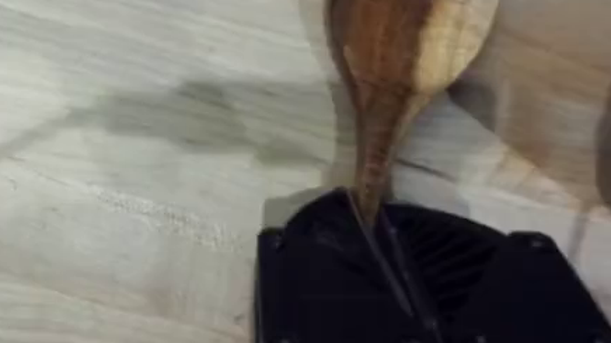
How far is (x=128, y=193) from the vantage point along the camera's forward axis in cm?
20.8

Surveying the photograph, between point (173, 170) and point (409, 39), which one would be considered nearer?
point (409, 39)

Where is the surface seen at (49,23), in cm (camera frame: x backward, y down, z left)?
(-20.2, -6.1, 10.5)

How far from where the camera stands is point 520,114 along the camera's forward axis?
0.234 metres

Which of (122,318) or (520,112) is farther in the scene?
(520,112)

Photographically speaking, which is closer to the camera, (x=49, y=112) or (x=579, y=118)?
(x=49, y=112)

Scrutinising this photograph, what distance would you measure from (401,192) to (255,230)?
0.214 ft

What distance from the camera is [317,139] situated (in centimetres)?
22.0

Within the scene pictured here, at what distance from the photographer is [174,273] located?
8.33 inches

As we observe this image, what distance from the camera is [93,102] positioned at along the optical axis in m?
0.205

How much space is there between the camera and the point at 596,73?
239 millimetres

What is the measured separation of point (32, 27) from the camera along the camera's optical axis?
0.658 feet

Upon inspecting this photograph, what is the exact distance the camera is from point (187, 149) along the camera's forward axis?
212 millimetres

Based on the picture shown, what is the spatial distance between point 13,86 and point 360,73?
0.462 ft

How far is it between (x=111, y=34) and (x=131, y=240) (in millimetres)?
86

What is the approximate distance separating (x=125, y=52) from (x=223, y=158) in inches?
2.37

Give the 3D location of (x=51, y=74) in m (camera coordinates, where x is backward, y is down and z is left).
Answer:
(-0.202, -0.040, 0.105)
